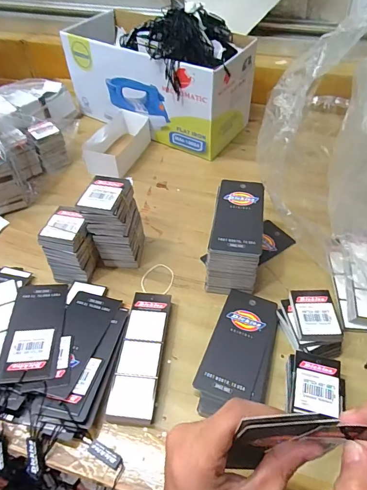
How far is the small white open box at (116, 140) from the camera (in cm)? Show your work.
Opposite edges: (90, 174), (147, 117)
Physical size ≈ 12.3 cm
Apparent size = √((147 − 90)² + (174 − 117)²) = 81 px
Focal length ≈ 360 px
Distance = focal length × physical size ÷ apparent size = 360 × 12.3 ÷ 81 = 54.7 cm
